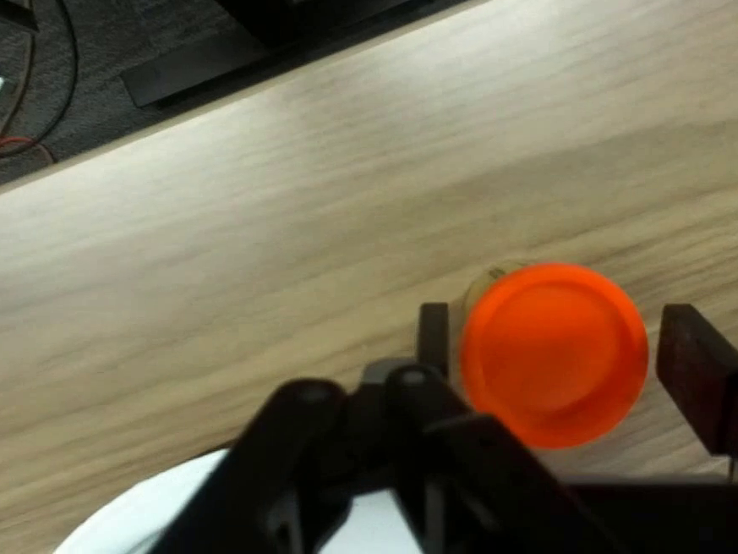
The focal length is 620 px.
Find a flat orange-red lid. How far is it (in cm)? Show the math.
Position in the image: (553, 360)
Endpoints: (547, 449), (553, 263)
Size in pixels = √((553 - 547)² + (449 - 263)²) = 186 px
Actual size ≈ 5.1 cm
Depth = focal length × actual size / size in pixels = 620 × 5.1 / 186 = 17.0 cm
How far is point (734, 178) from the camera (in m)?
0.22
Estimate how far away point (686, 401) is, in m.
0.15
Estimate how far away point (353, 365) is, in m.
0.22
